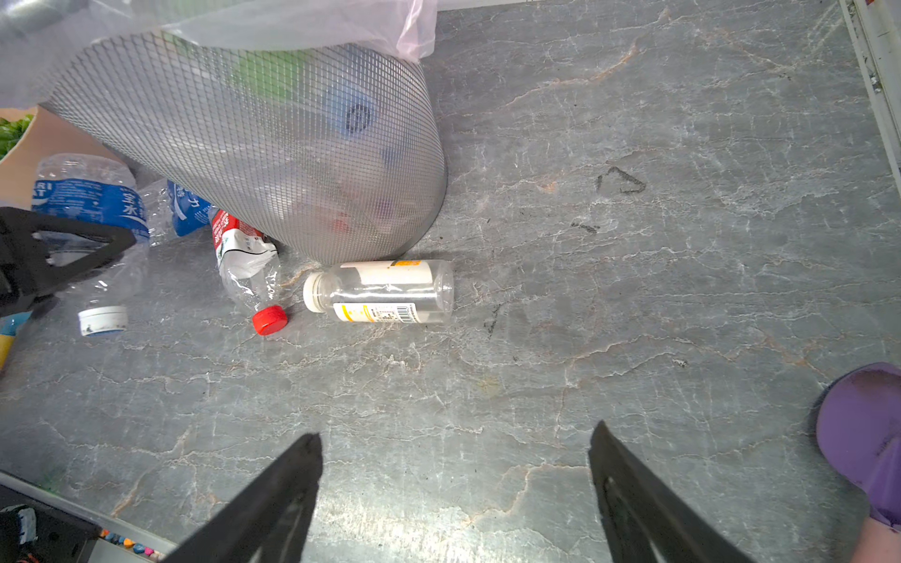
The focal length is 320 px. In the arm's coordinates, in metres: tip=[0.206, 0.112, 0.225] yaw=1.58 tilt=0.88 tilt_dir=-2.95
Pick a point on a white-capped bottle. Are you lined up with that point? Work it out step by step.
White-capped bottle: at (405, 290)
Spot straight below the gripper: (502, 423)
Offset right in the image ~ -0.078 m
Offset up in the image ~ 0.108 m
Image right, in the arm's axes = (cos(yaw), sin(yaw)) = (cos(1.58), sin(1.58)) = (-0.009, 1.000)
Image up, in the arm's axes = (-sin(yaw), cos(yaw)) = (-1.000, -0.009)
Move = offset right * image right + offset up * image up = -0.078 * (-0.009, 1.000) + 0.108 * (-1.000, -0.009) = (-0.107, -0.079) m
Goal = tip + move = (0.206, 0.112) + (-0.107, -0.079) = (0.099, 0.033) m
Length of the move = sqrt((-0.107)**2 + (-0.079)**2) = 0.133 m
Lined up (within 0.02 m)? 0.133 >= 0.02, so no
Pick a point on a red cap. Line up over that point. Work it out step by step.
Red cap: at (270, 319)
Spot straight below the gripper: (502, 423)
Offset right in the image ~ -0.242 m
Offset up in the image ~ 0.098 m
Image right, in the arm's axes = (cos(yaw), sin(yaw)) = (cos(1.58), sin(1.58)) = (-0.009, 1.000)
Image up, in the arm's axes = (-sin(yaw), cos(yaw)) = (-1.000, -0.009)
Move = offset right * image right + offset up * image up = -0.242 * (-0.009, 1.000) + 0.098 * (-1.000, -0.009) = (-0.096, -0.243) m
Goal = tip + move = (0.206, 0.112) + (-0.096, -0.243) = (0.110, -0.131) m
Length of the move = sqrt((-0.096)**2 + (-0.243)**2) = 0.261 m
Lined up to begin with (within 0.02 m)? 0.261 >= 0.02, so no
